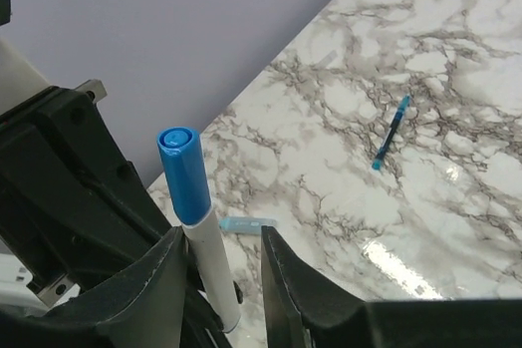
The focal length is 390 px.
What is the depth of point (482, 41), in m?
0.511
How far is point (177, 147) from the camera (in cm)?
11.0
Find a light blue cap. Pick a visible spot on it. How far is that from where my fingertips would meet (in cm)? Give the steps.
Where the fingertips would meet: at (223, 236), depth ≈ 14.9 cm
Light blue cap: at (178, 143), depth ≈ 11.1 cm
Forward = object depth - fingertip depth = 11.1 - 14.9 = -3.8 cm
Right of the fingertips ≈ -1.1 cm
Down from the fingertips ≈ -3.1 cm
Total distance = √(forward² + right² + down²) = √((-3.8)² + (-1.1)² + (-3.1)²) = 5.0 cm
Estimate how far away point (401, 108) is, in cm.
52.0
